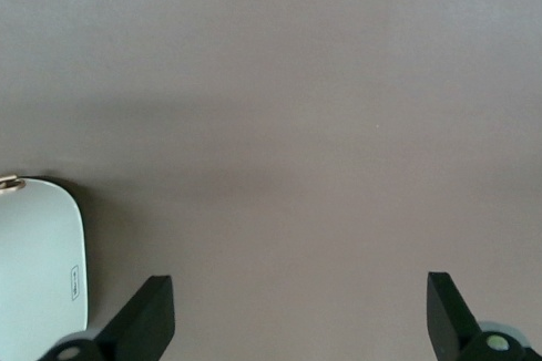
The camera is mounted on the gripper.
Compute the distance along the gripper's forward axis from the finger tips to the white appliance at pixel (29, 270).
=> approximately 246 mm
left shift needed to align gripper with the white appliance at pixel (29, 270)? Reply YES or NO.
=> YES
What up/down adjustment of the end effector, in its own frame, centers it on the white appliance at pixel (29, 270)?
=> 109 mm down
